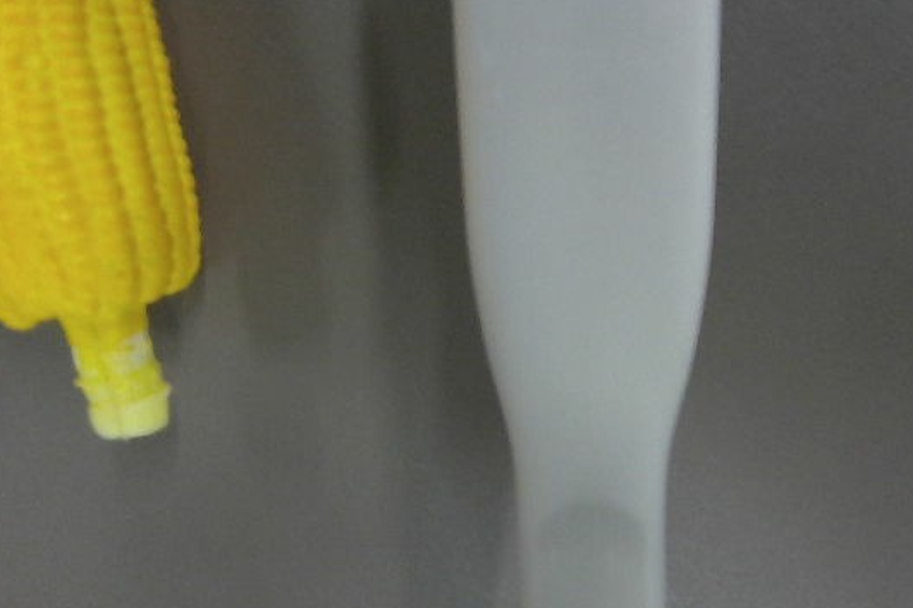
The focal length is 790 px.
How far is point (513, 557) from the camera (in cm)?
22.1
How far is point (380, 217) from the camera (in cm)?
20.7
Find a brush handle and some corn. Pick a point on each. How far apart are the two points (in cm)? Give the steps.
Brush handle: pixel (588, 165), depth: about 13.4 cm
Corn: pixel (73, 79), depth: about 17.1 cm
Difference in the image plane: about 11.0 cm
Depth difference = 17.1 - 13.4 = 3.7 cm
Total distance = sqrt(difference in the image plane^2 + depth difference^2) = sqrt(11.0^2 + 3.7^2) = 11.6 cm
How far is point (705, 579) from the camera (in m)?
0.223
